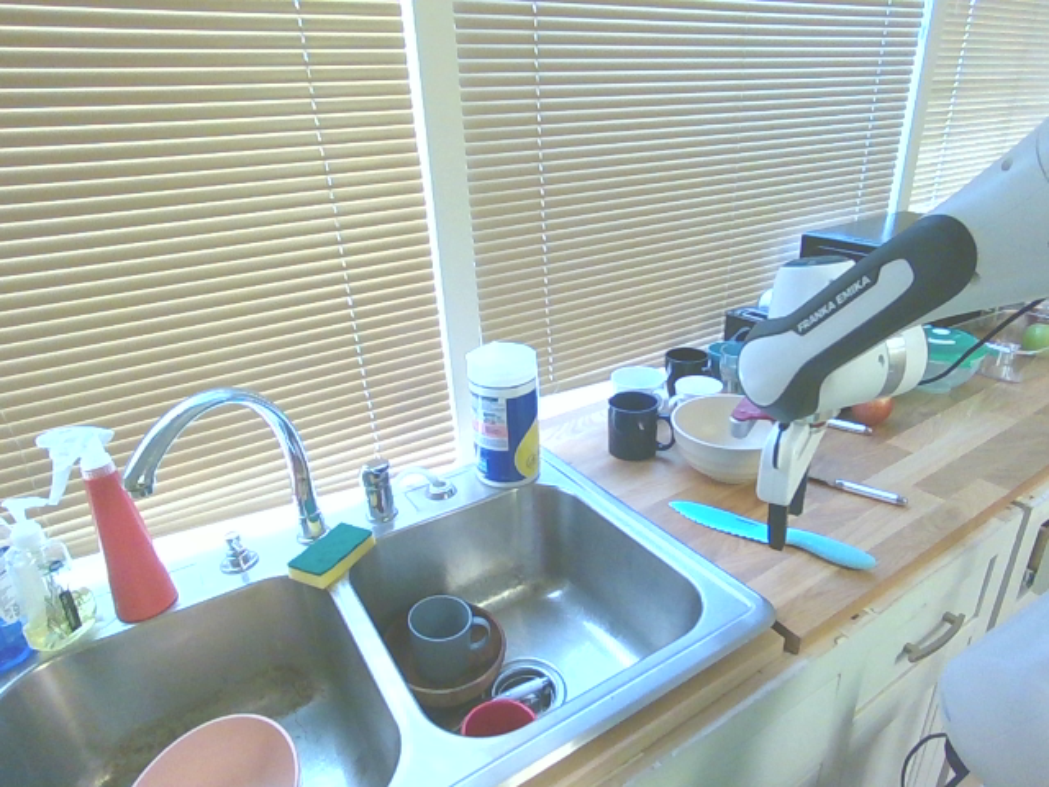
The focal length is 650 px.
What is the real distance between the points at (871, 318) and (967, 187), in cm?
10.7
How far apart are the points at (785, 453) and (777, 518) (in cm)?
11.6
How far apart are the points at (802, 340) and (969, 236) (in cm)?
15.0
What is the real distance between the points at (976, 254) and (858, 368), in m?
0.170
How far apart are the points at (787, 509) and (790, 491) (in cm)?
5.3
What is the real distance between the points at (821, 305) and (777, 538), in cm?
35.8
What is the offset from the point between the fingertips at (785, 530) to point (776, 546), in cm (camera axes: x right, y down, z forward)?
-2.7, 1.2, -3.8
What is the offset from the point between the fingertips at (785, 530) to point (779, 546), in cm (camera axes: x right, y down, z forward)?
-2.4, 1.1, -4.1
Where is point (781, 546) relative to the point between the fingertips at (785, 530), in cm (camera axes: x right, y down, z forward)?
-2.3, 1.1, -4.2
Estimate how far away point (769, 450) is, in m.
0.706
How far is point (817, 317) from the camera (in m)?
0.545
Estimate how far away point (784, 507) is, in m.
0.758
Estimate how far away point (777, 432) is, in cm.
69.3
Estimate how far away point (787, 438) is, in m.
0.705
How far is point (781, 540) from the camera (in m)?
0.788
